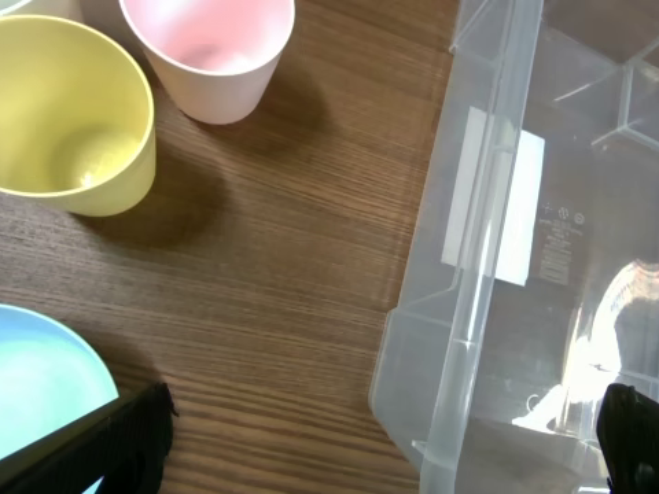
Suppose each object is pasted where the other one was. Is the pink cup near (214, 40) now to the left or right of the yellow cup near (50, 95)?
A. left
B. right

A.

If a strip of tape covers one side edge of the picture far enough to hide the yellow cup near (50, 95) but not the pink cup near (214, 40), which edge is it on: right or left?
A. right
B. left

B.

